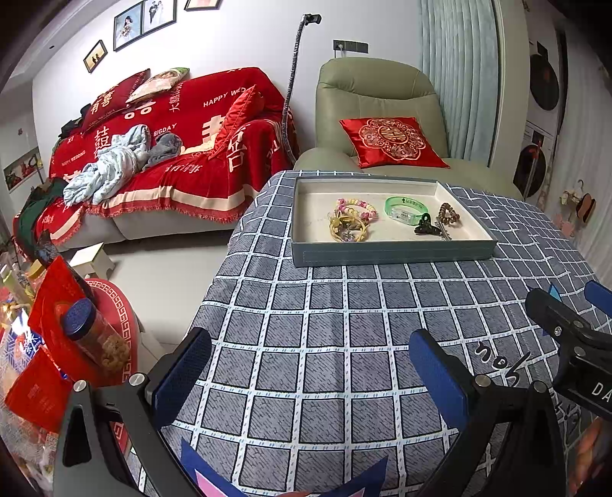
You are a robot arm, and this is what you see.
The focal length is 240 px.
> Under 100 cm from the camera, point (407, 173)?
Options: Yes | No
Yes
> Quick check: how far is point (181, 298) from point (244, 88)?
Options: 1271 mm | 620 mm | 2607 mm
1271 mm
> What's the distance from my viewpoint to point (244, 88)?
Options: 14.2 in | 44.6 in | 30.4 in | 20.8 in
44.6 in
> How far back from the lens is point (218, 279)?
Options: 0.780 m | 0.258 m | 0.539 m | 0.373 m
0.258 m
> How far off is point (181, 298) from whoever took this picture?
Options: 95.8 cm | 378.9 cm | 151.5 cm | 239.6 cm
95.8 cm
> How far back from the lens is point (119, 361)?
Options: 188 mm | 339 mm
339 mm
